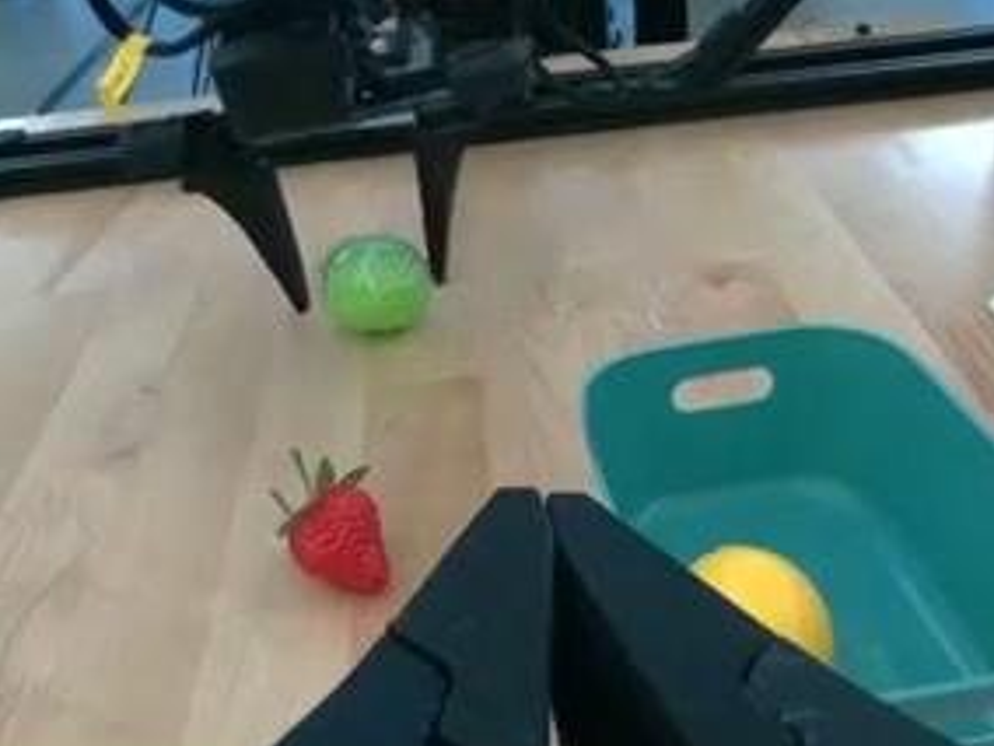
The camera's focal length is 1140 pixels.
### To list the small red strawberry at (337, 537) after the lemon at (757, 565) when naming things across the image from one edge to the other, which edge, right or left, do you begin at?
right

### Picture a shutter sliding up over the image from the bottom. Which gets covered first: the lemon at (757, 565) or the green ball at (376, 267)?
the lemon

### Panning which way, right or left, would be a mistake if you want the small red strawberry at (337, 537) centred in the shot?
right

### Suppose a pointer is wrongly resting on the lemon at (757, 565) instead of the green ball at (376, 267). To fix it, should it slide left or right in the picture?
left

